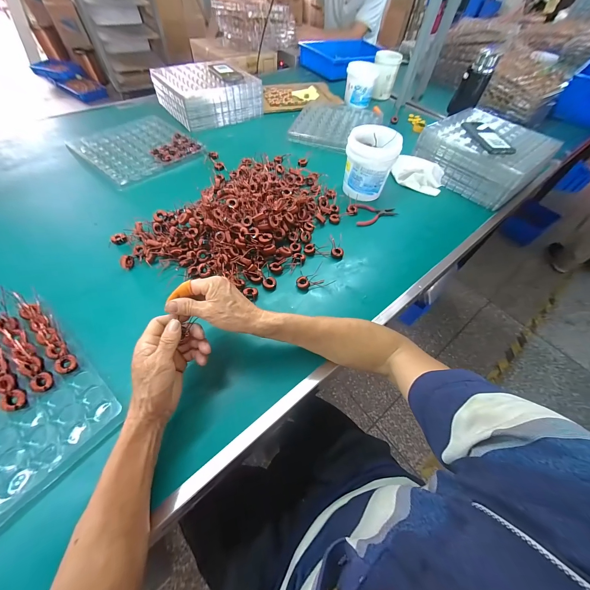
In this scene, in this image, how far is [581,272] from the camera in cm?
157.8

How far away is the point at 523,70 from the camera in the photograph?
0.98 metres

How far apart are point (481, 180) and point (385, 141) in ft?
0.90

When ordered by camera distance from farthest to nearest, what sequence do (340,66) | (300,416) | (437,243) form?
(340,66)
(437,243)
(300,416)

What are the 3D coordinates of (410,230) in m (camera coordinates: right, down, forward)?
(0.287, -0.160, 0.616)

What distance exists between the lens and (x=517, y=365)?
119.4 cm

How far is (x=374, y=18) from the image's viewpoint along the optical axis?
1293 millimetres

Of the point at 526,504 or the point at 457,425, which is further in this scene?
the point at 457,425

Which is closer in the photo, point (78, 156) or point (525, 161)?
point (525, 161)

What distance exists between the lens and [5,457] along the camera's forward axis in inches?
12.47

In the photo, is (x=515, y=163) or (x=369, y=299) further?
(x=515, y=163)

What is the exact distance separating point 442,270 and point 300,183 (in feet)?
1.39

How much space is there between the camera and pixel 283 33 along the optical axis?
1224 mm

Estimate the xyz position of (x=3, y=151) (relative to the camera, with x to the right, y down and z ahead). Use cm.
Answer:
(-79.0, -39.1, 67.3)

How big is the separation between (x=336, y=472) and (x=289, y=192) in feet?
1.90

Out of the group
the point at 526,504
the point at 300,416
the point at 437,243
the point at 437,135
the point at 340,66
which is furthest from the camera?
the point at 340,66

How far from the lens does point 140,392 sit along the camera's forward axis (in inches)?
11.36

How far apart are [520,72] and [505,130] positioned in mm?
548

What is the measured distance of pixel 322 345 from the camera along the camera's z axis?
37.8 cm

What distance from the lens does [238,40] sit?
4.015 feet

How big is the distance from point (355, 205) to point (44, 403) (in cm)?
69.1

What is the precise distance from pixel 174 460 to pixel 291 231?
0.46 meters

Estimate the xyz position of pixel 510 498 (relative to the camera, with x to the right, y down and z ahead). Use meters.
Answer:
(0.144, 0.135, 0.165)
